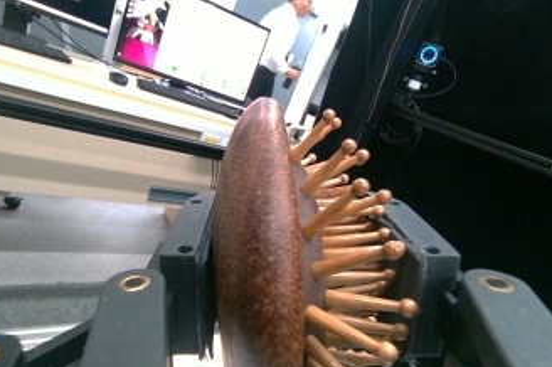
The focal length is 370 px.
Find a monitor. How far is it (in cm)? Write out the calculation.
Position in the image: (184, 39)
Endpoints: (115, 18), (257, 62)
Size in pixels = sqrt((257 - 115)^2 + (62 - 18)^2) = 149 px
Actual size ≈ 63.1 cm
Depth = focal length * actual size / size in pixels = 370 * 63.1 / 149 = 156.7 cm
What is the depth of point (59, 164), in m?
1.227
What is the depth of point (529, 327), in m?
0.058
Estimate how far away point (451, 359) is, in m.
0.075
